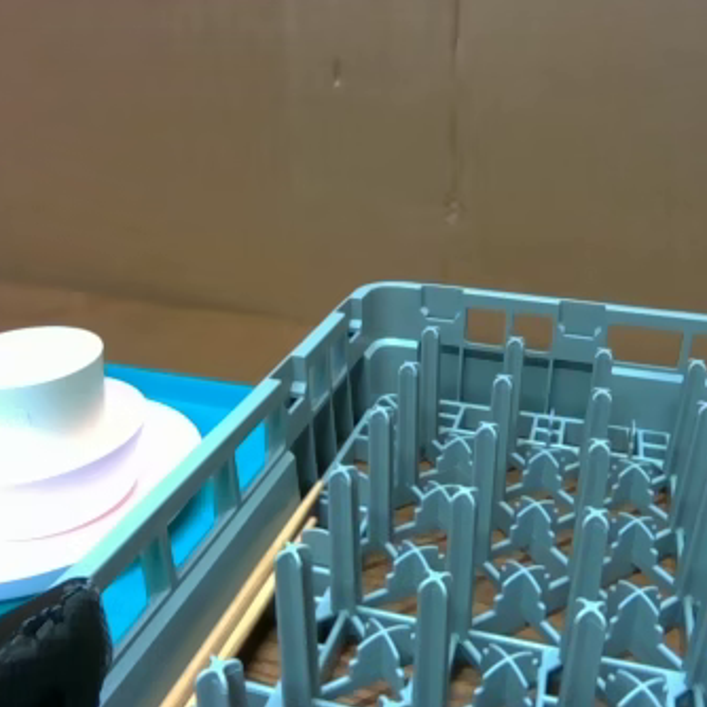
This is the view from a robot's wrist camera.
sideways offset the rack at pixel (650, 540) vs gripper
Tell me briefly.
Should be 11.2cm right.

What's the approach-axis offset to the rack at pixel (650, 540) from the fingertips? Tell me briefly.
Around 21.6cm to go.

